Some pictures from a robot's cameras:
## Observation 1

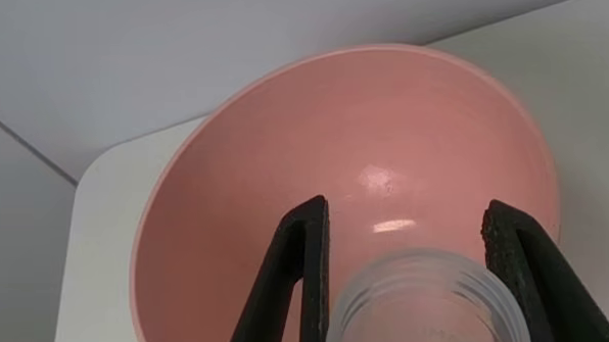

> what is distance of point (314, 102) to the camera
271 mm
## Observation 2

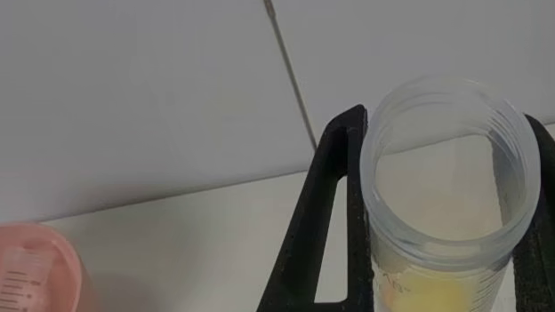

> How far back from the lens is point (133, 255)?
492 mm
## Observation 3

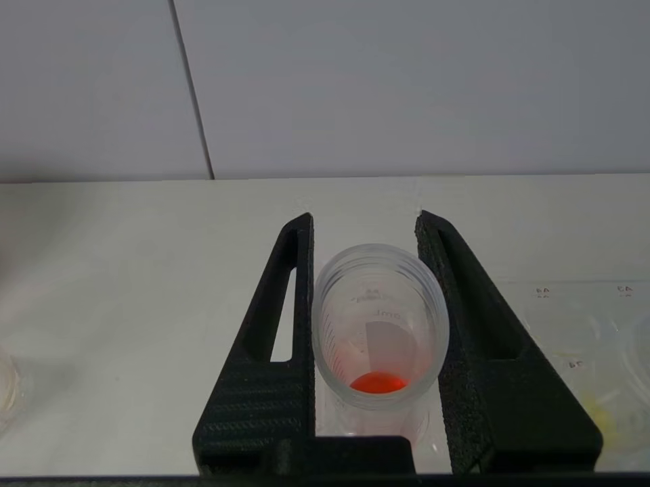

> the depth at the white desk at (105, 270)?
315 mm
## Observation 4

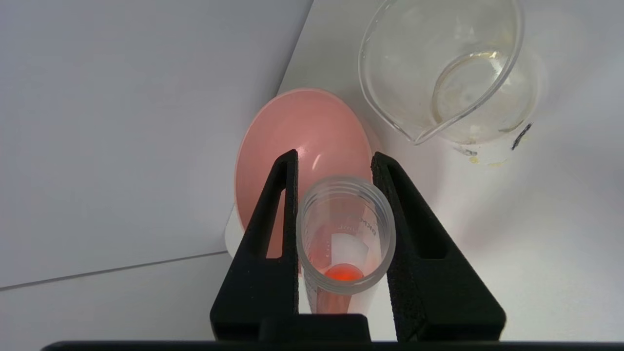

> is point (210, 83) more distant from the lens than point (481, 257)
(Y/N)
Y
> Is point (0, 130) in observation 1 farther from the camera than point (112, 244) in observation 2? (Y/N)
N
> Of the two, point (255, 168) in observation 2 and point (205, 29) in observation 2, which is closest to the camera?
Point (205, 29) in observation 2
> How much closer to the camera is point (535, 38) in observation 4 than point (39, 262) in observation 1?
272 mm
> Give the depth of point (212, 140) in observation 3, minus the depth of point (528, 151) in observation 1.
157 mm
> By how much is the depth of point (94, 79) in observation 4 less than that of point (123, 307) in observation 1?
89 mm
